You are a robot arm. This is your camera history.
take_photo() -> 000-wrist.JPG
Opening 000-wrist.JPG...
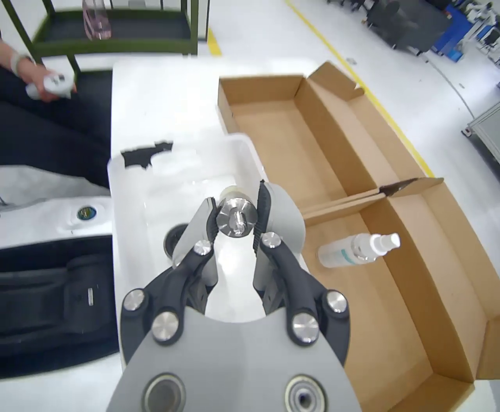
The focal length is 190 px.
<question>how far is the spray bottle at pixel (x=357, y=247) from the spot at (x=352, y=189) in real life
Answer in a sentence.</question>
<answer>The Euclidean distance from the spot at (x=352, y=189) to the spray bottle at pixel (x=357, y=247) measures 17.4 cm.</answer>
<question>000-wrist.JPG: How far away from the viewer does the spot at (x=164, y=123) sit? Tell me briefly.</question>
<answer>The spot at (x=164, y=123) sits 39.5 cm from the camera.</answer>
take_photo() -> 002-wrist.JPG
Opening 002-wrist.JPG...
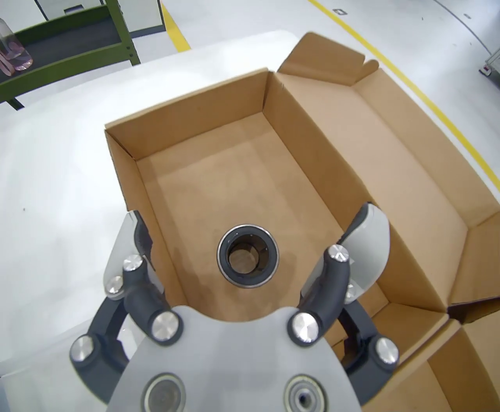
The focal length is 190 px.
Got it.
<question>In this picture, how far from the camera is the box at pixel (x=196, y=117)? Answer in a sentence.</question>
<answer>The camera sees the box at pixel (x=196, y=117) at a depth of 24.1 cm.</answer>
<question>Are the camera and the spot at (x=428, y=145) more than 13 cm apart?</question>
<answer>yes</answer>
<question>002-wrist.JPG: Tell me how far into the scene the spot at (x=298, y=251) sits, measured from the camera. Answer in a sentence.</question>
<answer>Seen from the camera, the spot at (x=298, y=251) lies at a depth of 21.9 cm.</answer>
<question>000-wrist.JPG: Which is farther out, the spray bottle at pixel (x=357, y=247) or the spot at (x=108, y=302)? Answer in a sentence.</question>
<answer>As for the spray bottle at pixel (x=357, y=247) and the spot at (x=108, y=302), the farther away is the spot at (x=108, y=302).</answer>
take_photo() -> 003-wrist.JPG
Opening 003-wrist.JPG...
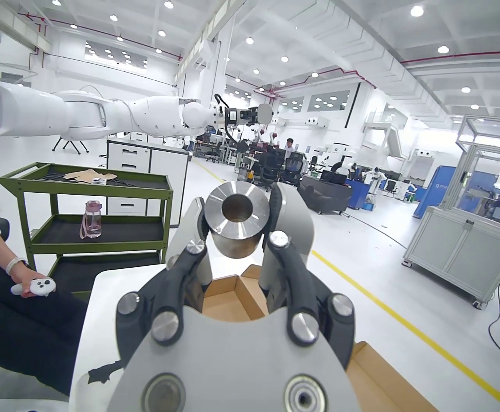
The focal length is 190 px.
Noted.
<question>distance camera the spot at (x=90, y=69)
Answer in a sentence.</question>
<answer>From the viewpoint of this photo, the spot at (x=90, y=69) is 577.7 cm away.</answer>
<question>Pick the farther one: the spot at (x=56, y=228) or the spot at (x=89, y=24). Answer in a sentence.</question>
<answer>As for the spot at (x=56, y=228) and the spot at (x=89, y=24), the farther away is the spot at (x=89, y=24).</answer>
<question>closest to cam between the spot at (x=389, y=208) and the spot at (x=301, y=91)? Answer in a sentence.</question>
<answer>Of the spot at (x=389, y=208) and the spot at (x=301, y=91), the shallower in depth is the spot at (x=389, y=208).</answer>
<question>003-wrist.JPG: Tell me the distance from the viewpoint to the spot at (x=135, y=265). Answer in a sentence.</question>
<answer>Seen from the camera, the spot at (x=135, y=265) lies at a depth of 125.5 cm.</answer>
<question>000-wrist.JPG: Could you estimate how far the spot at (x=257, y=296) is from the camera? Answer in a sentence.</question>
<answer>Measured from the camera, the spot at (x=257, y=296) is 28.5 cm away.</answer>
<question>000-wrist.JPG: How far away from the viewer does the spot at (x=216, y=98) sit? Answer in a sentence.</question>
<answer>From the lens, the spot at (x=216, y=98) is about 45.1 cm away.</answer>
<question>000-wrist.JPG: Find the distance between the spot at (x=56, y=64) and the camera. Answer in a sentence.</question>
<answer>From where the picture was taken, the spot at (x=56, y=64) is about 120.1 cm away.</answer>
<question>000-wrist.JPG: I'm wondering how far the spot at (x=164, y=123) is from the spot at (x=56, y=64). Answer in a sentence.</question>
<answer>Measured in 3D, the distance from the spot at (x=56, y=64) to the spot at (x=164, y=123) is 162.3 cm.</answer>
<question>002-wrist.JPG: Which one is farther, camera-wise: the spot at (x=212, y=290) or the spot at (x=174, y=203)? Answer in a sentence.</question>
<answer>Depth comparison of the spot at (x=212, y=290) and the spot at (x=174, y=203): the farther is the spot at (x=174, y=203).</answer>
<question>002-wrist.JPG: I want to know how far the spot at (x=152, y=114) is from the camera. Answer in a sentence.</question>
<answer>The spot at (x=152, y=114) lies at roughly 20.6 cm from the camera.</answer>
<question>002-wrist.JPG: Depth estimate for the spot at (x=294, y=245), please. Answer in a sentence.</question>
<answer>The distance from the camera to the spot at (x=294, y=245) comes out to 22.2 cm.</answer>
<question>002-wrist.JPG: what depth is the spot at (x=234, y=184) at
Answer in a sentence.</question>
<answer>The distance between the lens and the spot at (x=234, y=184) is 24.6 cm.</answer>
